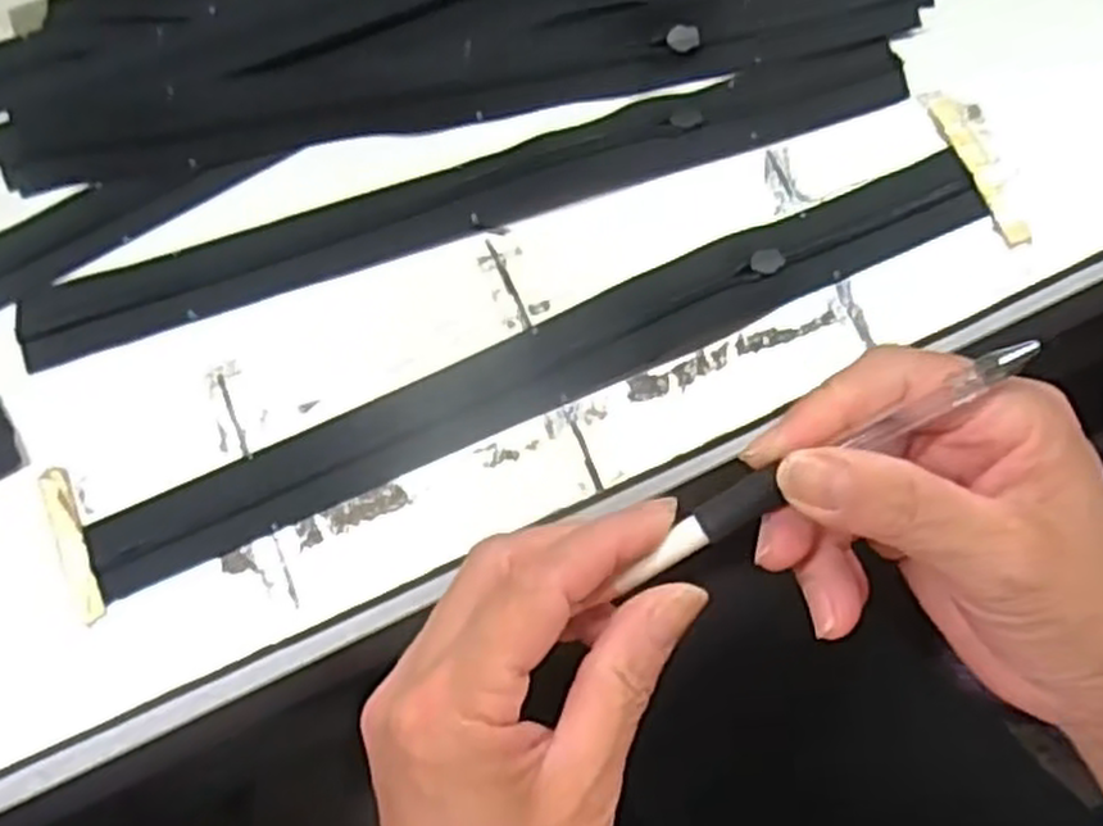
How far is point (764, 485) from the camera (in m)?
0.257
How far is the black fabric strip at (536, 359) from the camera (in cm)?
35.1
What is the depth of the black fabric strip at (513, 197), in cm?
36.9
